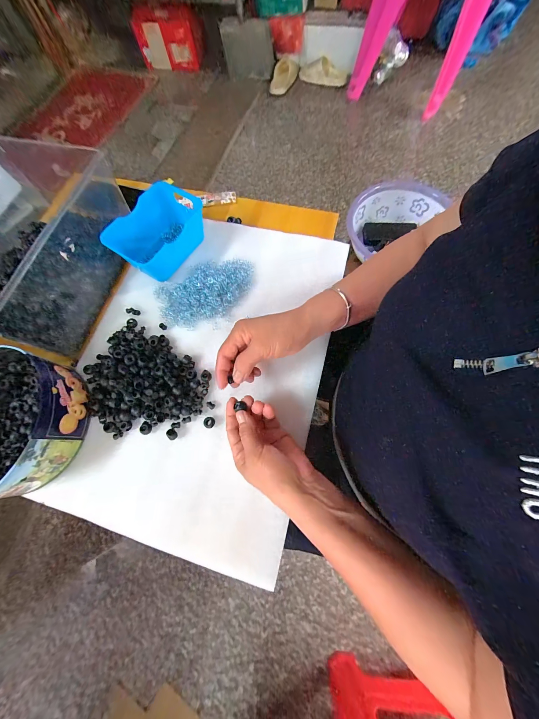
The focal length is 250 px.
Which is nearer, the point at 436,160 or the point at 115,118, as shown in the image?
the point at 115,118

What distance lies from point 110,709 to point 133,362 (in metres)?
0.954

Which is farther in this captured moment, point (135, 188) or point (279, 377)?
point (135, 188)

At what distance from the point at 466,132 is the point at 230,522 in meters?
1.860

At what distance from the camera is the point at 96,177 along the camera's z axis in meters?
1.067

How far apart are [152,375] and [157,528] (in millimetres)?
195

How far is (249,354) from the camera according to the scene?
0.306 m

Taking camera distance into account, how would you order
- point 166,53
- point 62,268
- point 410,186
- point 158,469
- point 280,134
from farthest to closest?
point 166,53, point 280,134, point 410,186, point 62,268, point 158,469

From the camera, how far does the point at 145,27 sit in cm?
109.5

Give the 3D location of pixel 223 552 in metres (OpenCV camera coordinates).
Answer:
(-0.054, 0.228, 0.299)

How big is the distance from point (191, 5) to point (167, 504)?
1.542 m

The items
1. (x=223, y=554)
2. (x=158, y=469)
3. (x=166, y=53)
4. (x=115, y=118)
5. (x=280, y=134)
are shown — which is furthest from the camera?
(x=166, y=53)

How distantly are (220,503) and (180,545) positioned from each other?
60 millimetres

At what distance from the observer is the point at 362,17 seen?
3.838 ft

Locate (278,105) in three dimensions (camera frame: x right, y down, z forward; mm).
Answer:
(41, -1224, 1225)

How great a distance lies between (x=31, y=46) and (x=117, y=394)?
122.7 cm

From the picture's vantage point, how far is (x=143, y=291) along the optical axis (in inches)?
17.20

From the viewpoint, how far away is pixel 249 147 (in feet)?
3.312

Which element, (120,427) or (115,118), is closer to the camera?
(120,427)

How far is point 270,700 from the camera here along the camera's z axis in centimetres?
64.9

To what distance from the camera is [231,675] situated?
660mm

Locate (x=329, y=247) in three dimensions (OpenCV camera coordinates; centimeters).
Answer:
(10.8, -20.0, 45.3)

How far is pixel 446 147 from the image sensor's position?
119.6 centimetres
